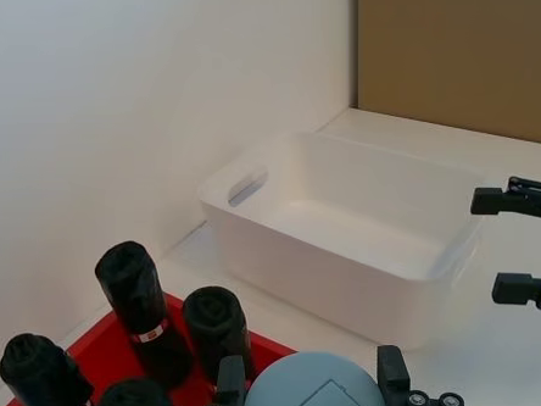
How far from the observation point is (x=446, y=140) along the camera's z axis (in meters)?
0.832

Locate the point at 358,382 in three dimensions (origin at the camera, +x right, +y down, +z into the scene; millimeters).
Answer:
(32, 64, 169)

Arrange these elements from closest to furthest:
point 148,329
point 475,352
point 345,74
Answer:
point 148,329 → point 475,352 → point 345,74

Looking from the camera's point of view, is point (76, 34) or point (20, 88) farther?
point (76, 34)

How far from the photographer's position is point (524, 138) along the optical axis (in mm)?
800

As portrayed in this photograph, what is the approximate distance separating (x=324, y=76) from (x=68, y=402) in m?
0.698

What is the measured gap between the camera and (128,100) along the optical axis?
0.542 meters

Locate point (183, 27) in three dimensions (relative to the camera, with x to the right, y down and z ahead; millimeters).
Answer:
(-103, -208, 579)

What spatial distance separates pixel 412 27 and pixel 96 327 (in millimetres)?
694

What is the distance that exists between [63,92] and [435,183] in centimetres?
41.5

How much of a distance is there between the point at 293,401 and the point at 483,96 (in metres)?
0.777

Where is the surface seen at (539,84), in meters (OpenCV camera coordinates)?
(0.428, -0.188, 0.746)

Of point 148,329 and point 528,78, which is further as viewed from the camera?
point 528,78

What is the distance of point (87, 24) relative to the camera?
1.572 feet

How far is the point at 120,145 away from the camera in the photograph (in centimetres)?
54.8

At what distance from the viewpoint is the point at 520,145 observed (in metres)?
0.788

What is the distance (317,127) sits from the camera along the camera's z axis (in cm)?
90.3

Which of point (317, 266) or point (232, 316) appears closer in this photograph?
point (232, 316)

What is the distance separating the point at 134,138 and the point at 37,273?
180mm

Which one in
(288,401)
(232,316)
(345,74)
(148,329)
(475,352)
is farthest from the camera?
(345,74)

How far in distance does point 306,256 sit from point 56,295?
0.279 meters

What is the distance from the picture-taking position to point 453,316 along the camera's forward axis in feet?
1.682

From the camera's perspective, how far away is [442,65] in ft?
2.706
